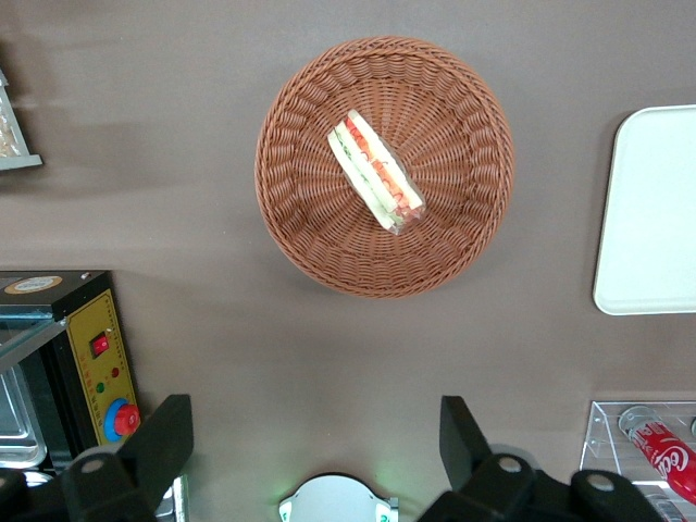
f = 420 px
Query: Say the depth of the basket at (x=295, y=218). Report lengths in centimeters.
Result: 52.9 cm.
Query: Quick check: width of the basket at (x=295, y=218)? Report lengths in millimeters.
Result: 290 mm.
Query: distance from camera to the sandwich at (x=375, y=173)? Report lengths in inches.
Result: 17.2 in.
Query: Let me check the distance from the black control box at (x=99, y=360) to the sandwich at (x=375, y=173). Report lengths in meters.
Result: 0.440 m.
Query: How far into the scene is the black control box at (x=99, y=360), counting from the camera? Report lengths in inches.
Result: 22.0 in.
